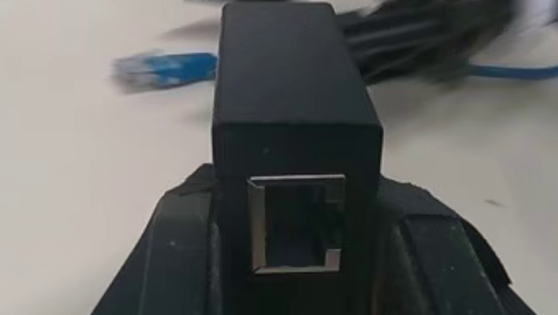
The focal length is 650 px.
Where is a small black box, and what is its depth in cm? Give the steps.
Position in the image: (295, 121)
Opposite edges: (219, 230), (374, 230)
Size in pixels = 374 − 219 = 155 px
True size ≈ 1.9 cm
Depth = focal length × true size ÷ size in pixels = 650 × 1.9 ÷ 155 = 8.0 cm
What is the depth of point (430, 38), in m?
0.22
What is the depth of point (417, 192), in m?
0.08
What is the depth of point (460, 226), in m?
0.07
